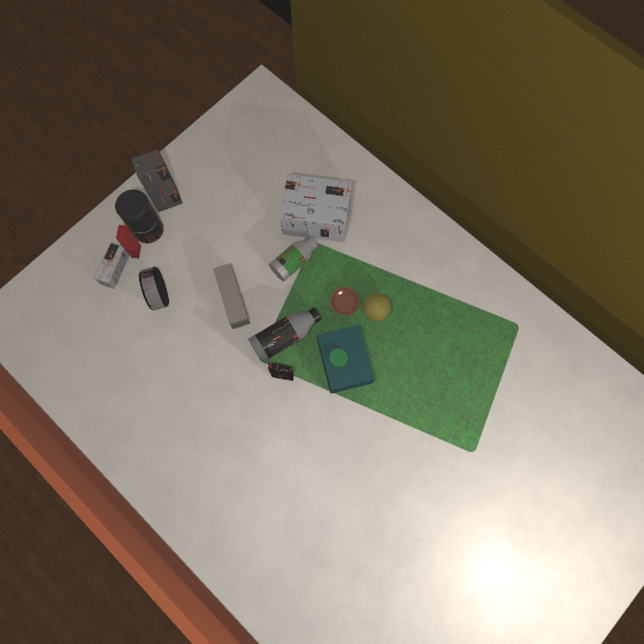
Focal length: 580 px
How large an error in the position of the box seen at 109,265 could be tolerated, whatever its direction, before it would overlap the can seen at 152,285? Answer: 6.0 cm
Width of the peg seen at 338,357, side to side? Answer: 3.5 cm
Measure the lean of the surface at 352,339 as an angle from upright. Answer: 90 degrees
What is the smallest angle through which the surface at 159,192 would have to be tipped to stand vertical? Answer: 0 degrees
